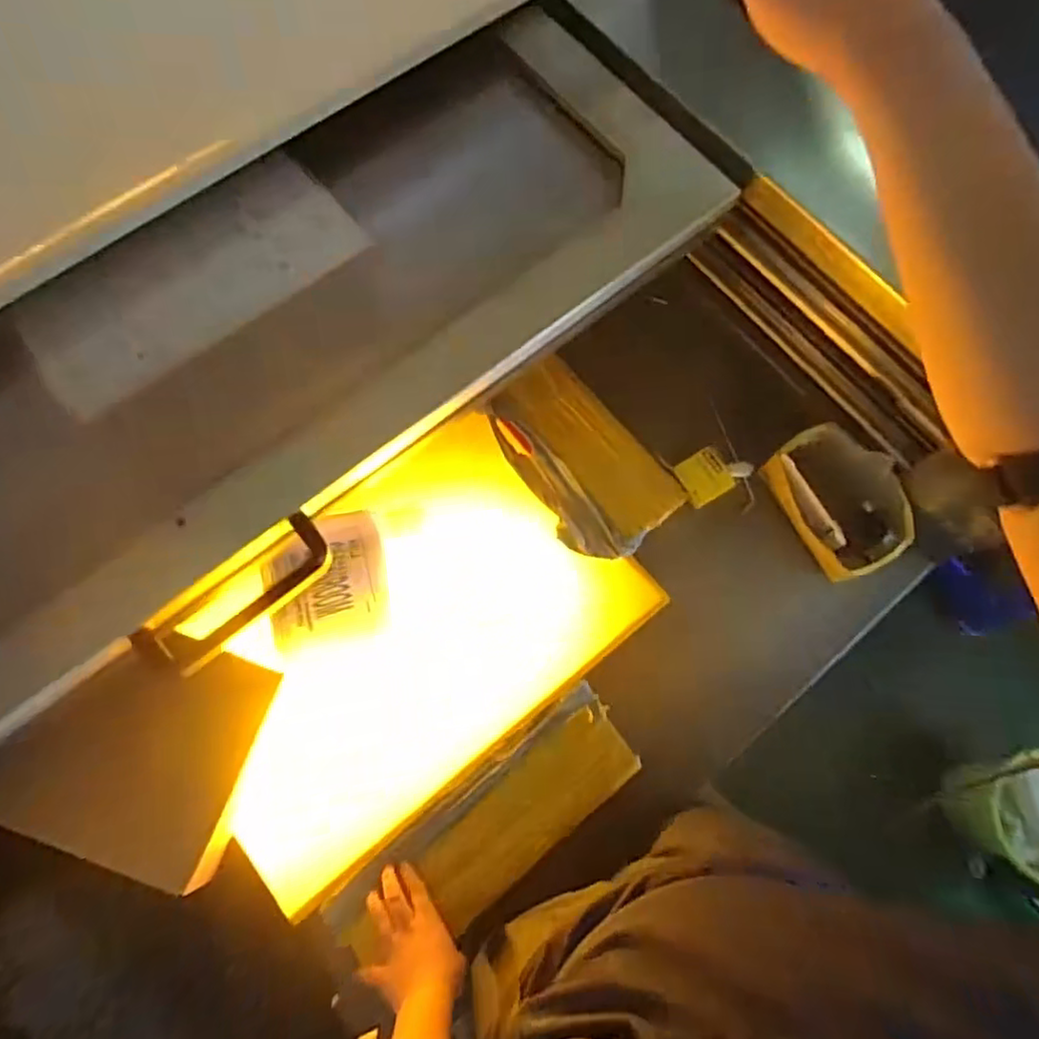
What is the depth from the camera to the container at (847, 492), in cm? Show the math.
Edges: (804, 430), (887, 564)
Actual size across the line of sight ≈ 22.2 cm
Size in the image = √((887 − 804)² + (564 − 430)²) = 158 px
Focal length ≈ 660 px
Depth = focal length × actual size / size in the image = 660 × 22.2 / 158 = 92.7 cm
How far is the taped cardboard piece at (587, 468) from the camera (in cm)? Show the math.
Edges: (505, 386), (646, 536)
Actual size across the line of sight ≈ 30.2 cm
Size in the image = √((646 − 505)² + (536 − 386)²) = 206 px
Depth = focal length × actual size / size in the image = 660 × 30.2 / 206 = 96.8 cm
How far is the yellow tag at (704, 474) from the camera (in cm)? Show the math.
Edges: (683, 489), (727, 464)
Actual size across the line of sight ≈ 7.4 cm
Size in the image = √((727 − 683)² + (489 − 464)²) = 51 px
Depth = focal length × actual size / size in the image = 660 × 7.4 / 51 = 95.8 cm
